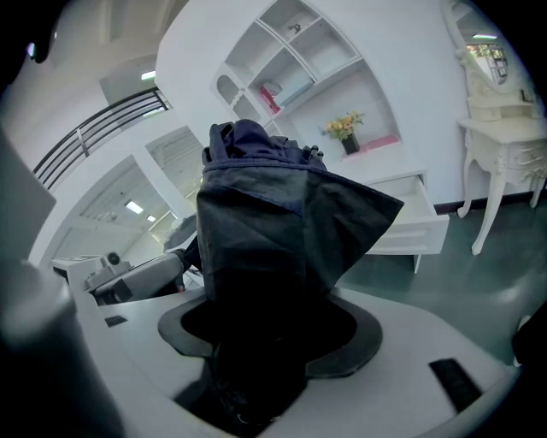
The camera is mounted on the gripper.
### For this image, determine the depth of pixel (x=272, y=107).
About 80.8 centimeters

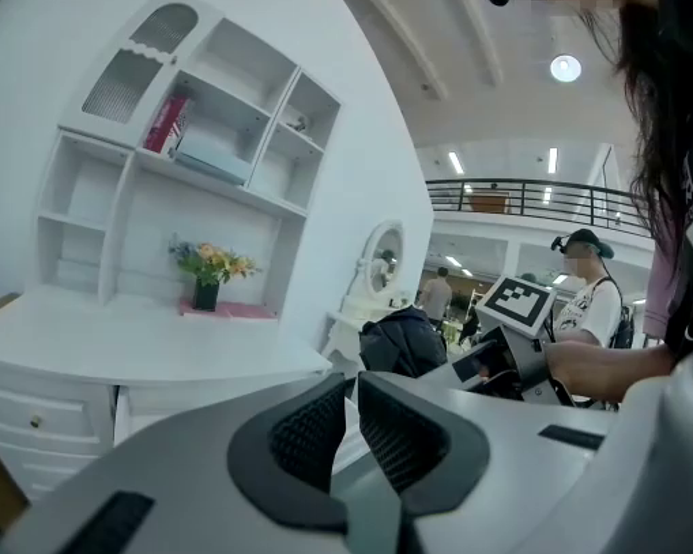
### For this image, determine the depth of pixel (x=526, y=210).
About 340.3 centimeters

